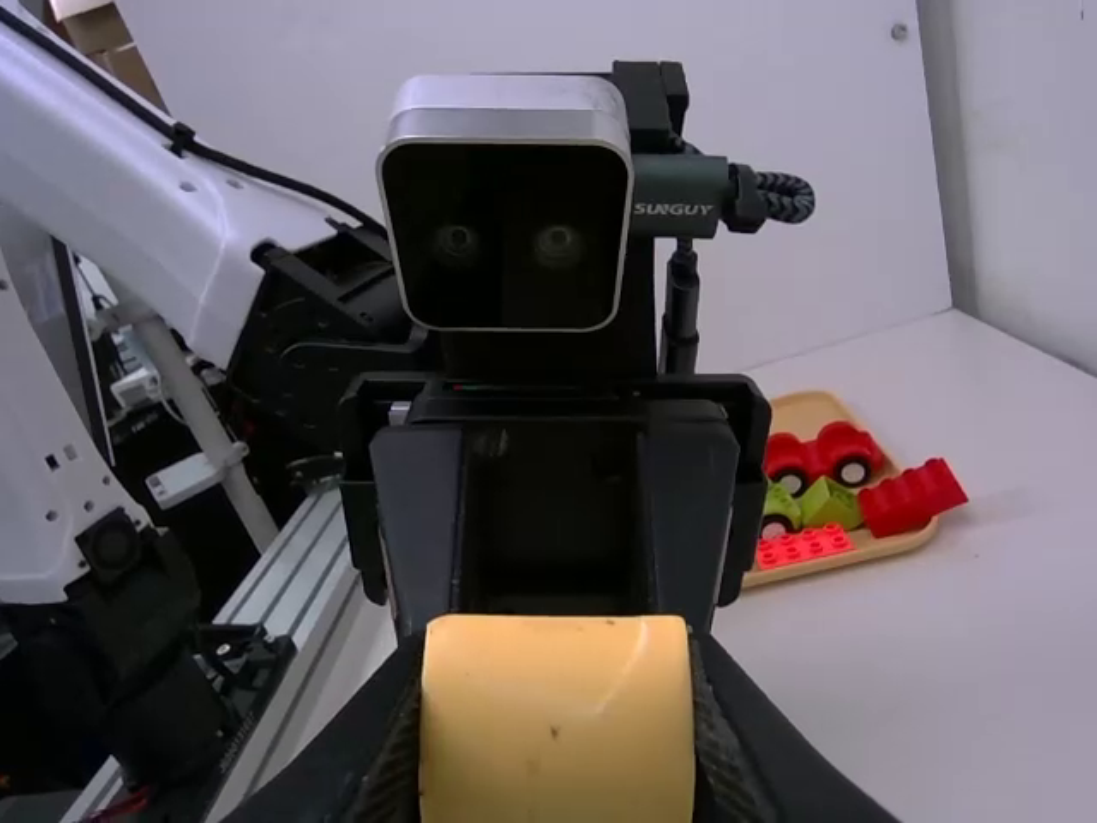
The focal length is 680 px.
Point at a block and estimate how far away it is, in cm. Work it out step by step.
Pixel: (828, 501)
Endpoints: (799, 501), (857, 504)
Size in pixels = √((857 - 799)² + (504 - 501)²) = 58 px
Real size ≈ 3.9 cm
Depth = focal length · real size / size in pixels = 680 · 3.9 / 58 = 45.7 cm
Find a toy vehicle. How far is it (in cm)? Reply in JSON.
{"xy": [844, 455], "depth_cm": 51.8}
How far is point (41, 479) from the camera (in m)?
0.33
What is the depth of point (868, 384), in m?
0.67
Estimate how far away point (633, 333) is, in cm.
16.1
